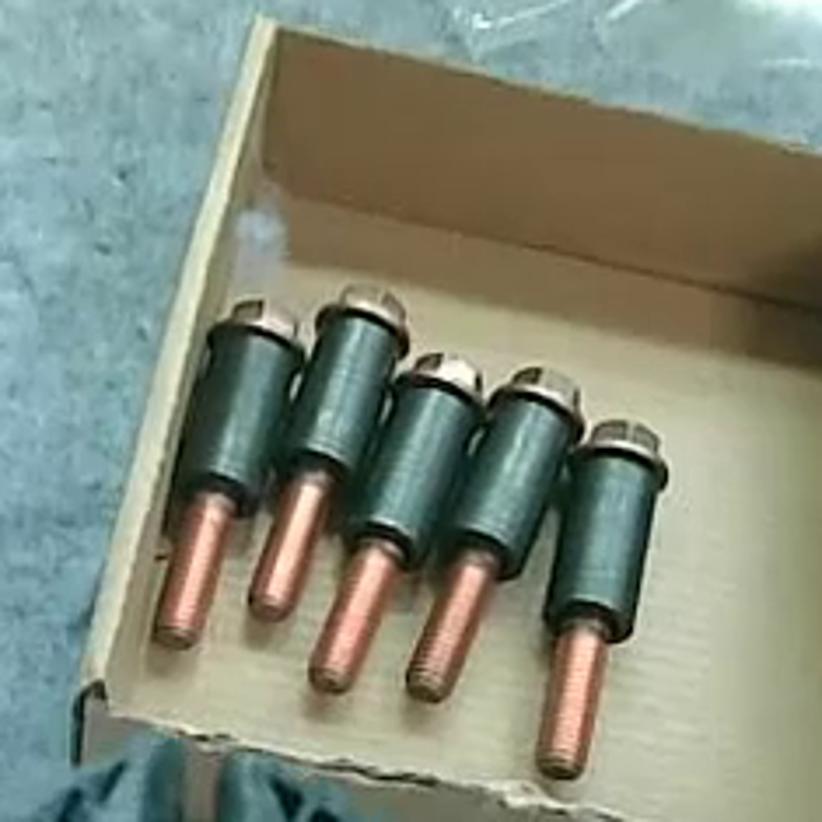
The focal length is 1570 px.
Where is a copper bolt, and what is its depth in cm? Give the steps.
Pixel: (376, 564)
Endpoints: (322, 691), (384, 543)
Span in the image = sqrt((384 - 322)^2 + (691 - 543)^2) = 160 px
Physical span: about 3.2 cm
Distance = focal length * physical span / span in the image = 1570 * 3.2 / 160 = 31.4 cm
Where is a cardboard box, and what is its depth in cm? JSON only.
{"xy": [757, 299], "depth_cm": 36.3}
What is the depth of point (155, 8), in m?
0.379
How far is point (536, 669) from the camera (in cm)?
31.0
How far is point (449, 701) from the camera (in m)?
0.304
